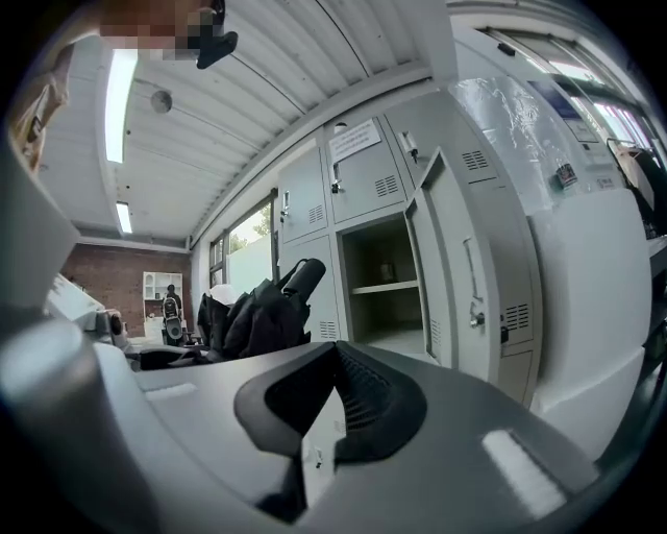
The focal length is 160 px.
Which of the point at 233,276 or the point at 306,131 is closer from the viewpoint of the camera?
the point at 306,131

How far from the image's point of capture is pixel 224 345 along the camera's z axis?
0.11 meters

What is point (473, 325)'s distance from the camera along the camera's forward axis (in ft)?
0.58

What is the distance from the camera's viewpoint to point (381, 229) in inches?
22.23

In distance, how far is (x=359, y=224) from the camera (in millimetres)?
503

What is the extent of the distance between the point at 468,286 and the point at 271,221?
210.7 cm

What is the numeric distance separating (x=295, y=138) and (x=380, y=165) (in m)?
1.39

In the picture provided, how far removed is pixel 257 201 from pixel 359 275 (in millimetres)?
2246

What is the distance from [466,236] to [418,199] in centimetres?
16.0

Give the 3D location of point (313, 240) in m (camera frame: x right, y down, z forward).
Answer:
(-0.085, -0.095, 0.600)

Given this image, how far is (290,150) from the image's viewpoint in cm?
142.5

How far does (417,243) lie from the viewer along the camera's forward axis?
39.9 cm

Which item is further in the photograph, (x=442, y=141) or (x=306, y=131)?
(x=306, y=131)

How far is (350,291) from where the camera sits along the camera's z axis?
0.55 metres

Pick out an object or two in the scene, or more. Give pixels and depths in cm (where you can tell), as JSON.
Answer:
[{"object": "umbrella", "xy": [261, 308], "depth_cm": 12.9}, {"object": "open locker", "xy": [380, 281]}]

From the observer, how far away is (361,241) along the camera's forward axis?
724mm

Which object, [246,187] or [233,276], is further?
[233,276]

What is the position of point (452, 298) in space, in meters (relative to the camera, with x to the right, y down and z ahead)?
(0.217, 0.062, 0.247)
